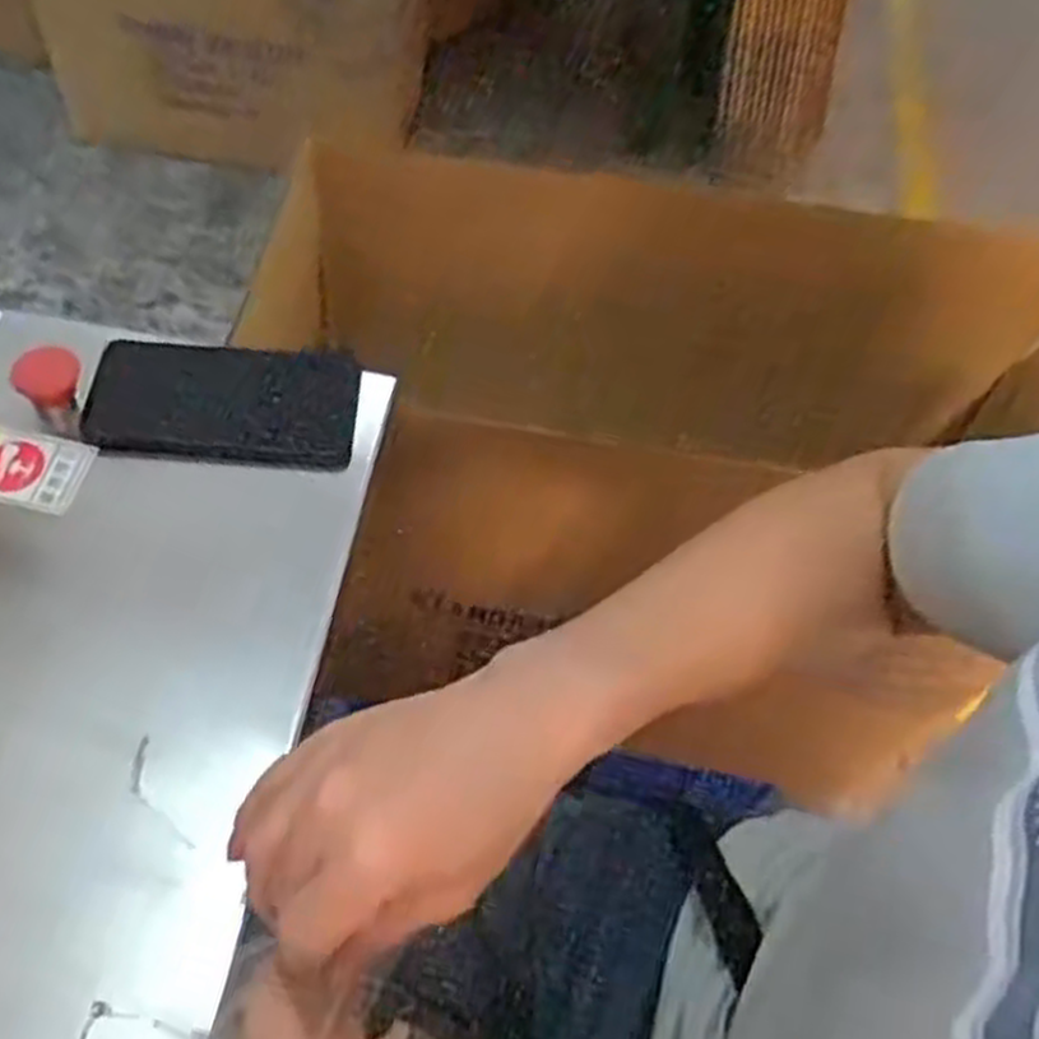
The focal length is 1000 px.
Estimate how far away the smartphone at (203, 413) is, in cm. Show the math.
Opposite edges: (86, 395), (356, 415)
Real size parallel to the image plane ~ 16.4 cm
Size in pixels = sqrt((356 - 86)**2 + (415 - 395)**2) = 271 px
Distance from the camera = focal length * real size / size in pixels = 1000 * 16.4 / 271 = 60.5 cm
